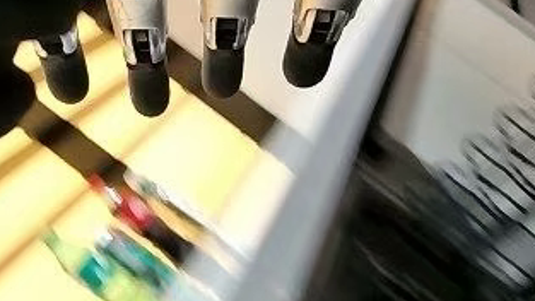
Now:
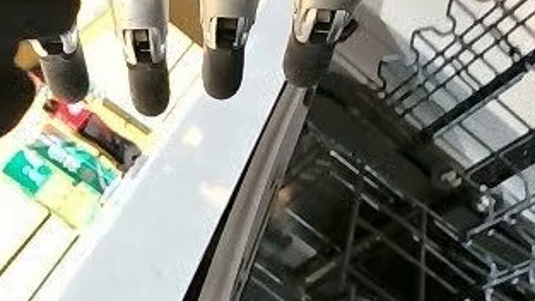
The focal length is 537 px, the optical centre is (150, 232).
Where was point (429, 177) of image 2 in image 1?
[470, 291]
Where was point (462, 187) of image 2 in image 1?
out of view
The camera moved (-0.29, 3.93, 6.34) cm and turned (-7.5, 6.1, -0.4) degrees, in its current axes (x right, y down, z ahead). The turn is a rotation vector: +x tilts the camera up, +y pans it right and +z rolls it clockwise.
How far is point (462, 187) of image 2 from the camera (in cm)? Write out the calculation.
Same point in image 1: out of view, so can't triangulate
Depth by eye ≈ 49.9 cm
